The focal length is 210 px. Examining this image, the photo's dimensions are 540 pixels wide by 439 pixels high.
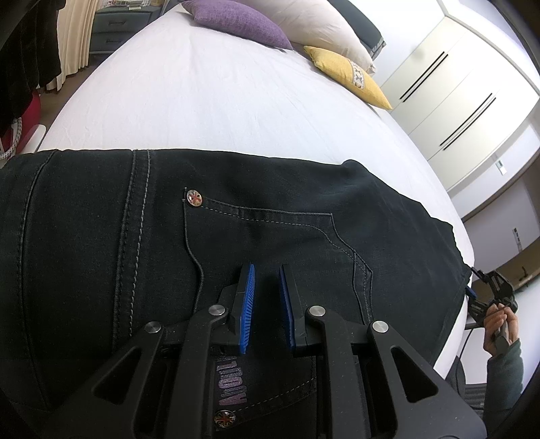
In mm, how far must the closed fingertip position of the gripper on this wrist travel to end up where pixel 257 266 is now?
12

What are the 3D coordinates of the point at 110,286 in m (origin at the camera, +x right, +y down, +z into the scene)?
(-0.075, 0.031, 0.075)

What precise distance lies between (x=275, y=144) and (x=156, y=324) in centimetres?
19.3

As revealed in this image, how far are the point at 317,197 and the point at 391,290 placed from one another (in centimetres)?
11.4

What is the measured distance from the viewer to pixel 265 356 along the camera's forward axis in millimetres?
97

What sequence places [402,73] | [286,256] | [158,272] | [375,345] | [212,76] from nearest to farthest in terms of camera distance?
1. [375,345]
2. [158,272]
3. [286,256]
4. [212,76]
5. [402,73]

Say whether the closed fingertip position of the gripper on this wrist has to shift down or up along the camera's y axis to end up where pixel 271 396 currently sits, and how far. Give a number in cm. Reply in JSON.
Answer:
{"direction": "down", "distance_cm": 6.2}

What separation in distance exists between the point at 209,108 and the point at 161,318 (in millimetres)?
196

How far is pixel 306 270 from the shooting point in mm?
137

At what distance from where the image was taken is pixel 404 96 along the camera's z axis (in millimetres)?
2010

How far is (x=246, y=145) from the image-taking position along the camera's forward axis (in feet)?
0.612

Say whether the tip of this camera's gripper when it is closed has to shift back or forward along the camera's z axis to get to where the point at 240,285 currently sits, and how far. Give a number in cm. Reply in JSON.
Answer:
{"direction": "back", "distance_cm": 3.5}

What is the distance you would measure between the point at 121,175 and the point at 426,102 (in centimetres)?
312.9

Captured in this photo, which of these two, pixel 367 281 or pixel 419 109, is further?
pixel 419 109

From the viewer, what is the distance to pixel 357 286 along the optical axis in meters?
0.150

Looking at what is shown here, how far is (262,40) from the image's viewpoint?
55.7 cm

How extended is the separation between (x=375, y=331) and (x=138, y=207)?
127 millimetres

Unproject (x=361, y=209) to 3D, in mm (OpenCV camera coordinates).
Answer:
(95, -12, 198)

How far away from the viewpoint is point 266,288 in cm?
11.9

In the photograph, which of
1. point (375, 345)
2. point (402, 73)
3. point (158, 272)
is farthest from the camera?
point (402, 73)

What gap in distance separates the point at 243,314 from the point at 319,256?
0.281 ft

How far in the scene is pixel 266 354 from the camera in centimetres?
9.8

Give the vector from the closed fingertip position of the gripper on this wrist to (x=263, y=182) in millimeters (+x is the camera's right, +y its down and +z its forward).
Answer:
(-4, -62, 22)

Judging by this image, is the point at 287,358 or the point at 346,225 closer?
the point at 287,358

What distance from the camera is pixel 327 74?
0.658 meters

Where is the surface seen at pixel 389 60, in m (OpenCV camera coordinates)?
(1.530, -2.019, 1.712)

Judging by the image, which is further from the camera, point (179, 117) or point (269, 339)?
point (179, 117)
